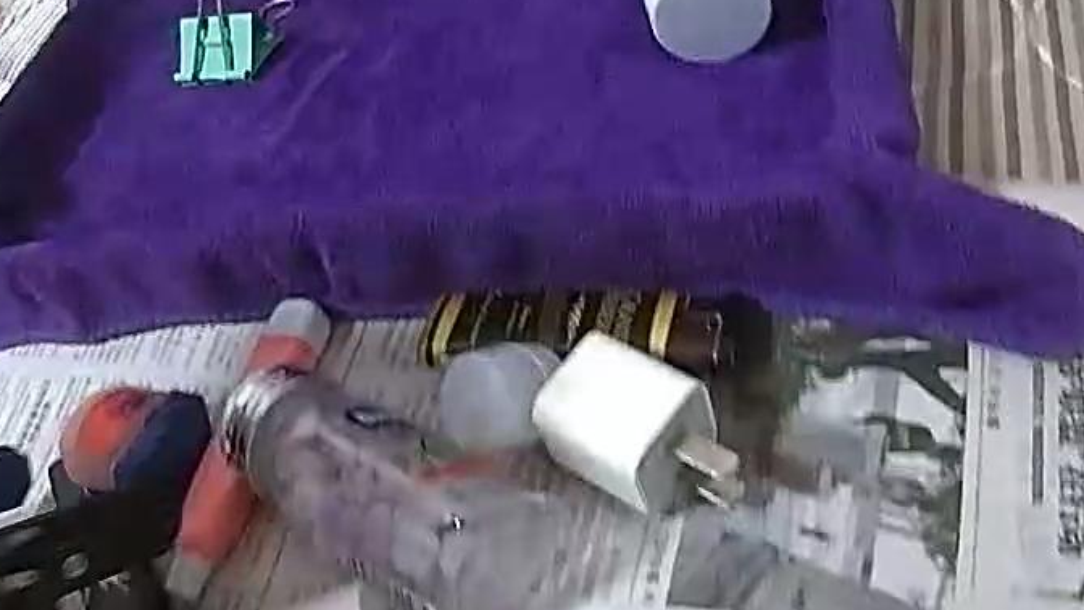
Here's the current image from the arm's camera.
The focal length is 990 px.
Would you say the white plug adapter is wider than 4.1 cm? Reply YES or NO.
NO.

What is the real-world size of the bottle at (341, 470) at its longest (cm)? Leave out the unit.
8.5

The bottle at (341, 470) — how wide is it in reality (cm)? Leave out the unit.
3.3

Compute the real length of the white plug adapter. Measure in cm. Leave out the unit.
4.6

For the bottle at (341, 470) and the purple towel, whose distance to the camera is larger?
purple towel

